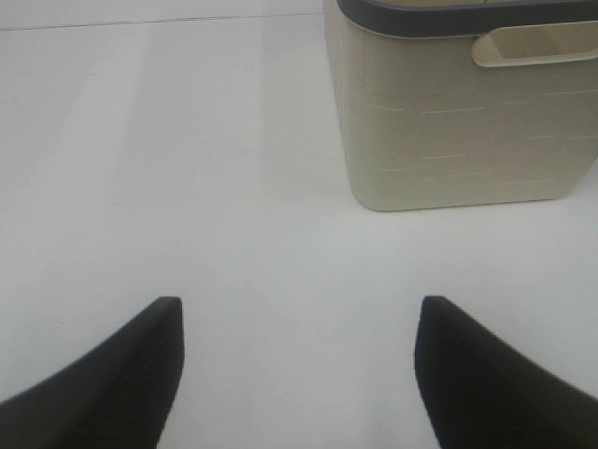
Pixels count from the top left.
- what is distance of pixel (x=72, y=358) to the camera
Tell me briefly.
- Depth: 14.7 inches.
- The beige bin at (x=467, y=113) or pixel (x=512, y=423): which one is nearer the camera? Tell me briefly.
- Pixel (x=512, y=423) sits closer.
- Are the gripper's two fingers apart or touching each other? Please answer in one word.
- Apart
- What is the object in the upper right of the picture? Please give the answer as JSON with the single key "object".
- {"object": "bin"}
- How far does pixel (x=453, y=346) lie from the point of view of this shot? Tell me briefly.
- The camera is 3.8 inches from pixel (x=453, y=346).
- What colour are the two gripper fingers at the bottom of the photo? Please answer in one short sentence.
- The two gripper fingers are black.
